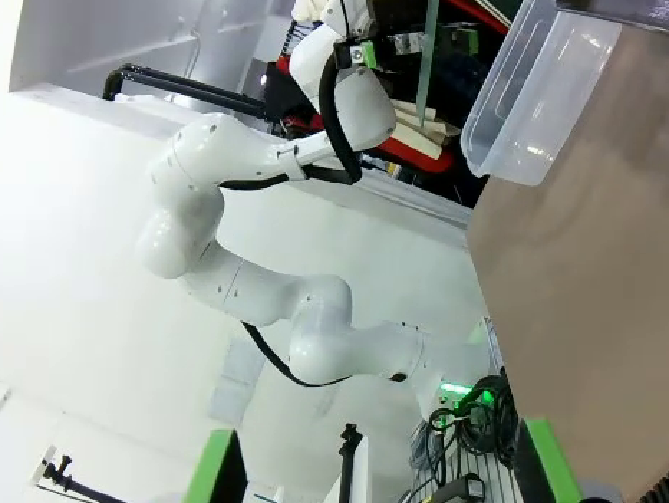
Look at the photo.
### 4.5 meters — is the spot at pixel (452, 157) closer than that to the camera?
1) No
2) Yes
2

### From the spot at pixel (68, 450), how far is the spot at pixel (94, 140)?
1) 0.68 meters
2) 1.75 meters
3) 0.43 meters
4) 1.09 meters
2

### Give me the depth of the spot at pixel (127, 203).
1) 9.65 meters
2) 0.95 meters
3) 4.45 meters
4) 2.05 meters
4

